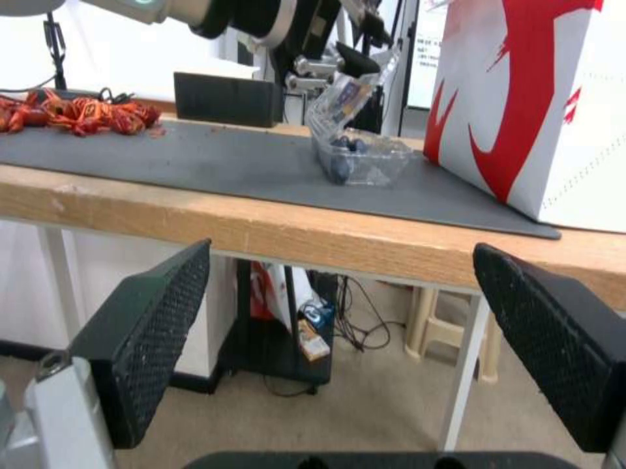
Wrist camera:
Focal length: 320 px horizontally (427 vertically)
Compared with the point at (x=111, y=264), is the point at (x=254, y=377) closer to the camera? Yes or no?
No
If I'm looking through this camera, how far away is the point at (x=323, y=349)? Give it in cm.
About 125.2 cm
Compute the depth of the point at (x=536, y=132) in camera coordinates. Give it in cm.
About 28.5 cm
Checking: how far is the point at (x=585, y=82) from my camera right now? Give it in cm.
About 25.2 cm
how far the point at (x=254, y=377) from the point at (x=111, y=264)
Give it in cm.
About 58.7 cm
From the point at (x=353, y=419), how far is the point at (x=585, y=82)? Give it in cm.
About 104.1 cm
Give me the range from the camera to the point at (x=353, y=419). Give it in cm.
About 111.4 cm
